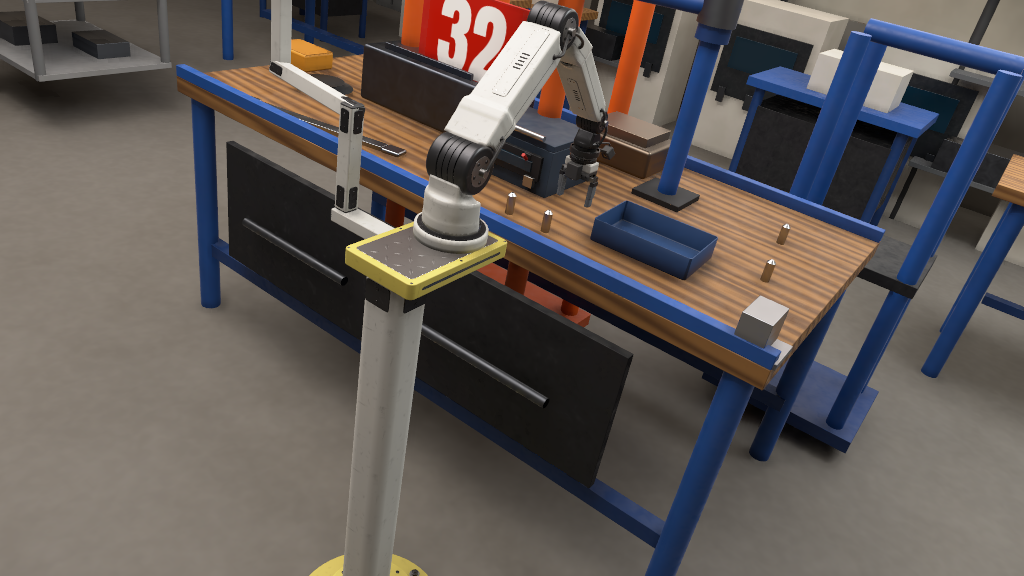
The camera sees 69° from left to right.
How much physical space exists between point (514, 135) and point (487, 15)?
1.297ft

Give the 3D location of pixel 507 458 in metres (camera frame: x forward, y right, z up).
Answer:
(2.357, -0.014, -0.538)

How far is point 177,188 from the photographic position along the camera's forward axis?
3.559m

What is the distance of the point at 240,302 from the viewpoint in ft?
9.324

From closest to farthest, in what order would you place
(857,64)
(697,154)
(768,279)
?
1. (768,279)
2. (857,64)
3. (697,154)

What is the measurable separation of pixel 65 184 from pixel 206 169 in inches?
53.65

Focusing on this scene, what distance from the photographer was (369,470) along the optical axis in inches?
57.04

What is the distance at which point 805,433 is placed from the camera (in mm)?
2731

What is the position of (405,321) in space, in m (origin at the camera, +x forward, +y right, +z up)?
(1.282, -0.183, -0.058)

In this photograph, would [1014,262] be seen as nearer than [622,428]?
No

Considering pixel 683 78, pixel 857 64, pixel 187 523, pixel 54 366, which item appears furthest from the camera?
pixel 683 78

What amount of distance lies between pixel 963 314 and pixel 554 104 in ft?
6.787

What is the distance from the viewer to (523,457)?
2.031 meters

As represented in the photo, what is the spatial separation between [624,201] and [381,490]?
0.951 m

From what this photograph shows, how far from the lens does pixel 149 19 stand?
599.1 cm

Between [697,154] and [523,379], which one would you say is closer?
[523,379]

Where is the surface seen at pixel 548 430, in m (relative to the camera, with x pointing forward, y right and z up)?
(1.857, 0.091, -0.354)

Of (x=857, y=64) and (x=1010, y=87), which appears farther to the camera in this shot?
(x=857, y=64)

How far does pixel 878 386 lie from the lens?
309.2 centimetres

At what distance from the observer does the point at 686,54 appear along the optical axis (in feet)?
18.527

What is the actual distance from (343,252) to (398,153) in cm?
32.0

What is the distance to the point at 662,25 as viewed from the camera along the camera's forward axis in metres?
5.376

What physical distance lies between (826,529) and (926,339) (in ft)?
5.332
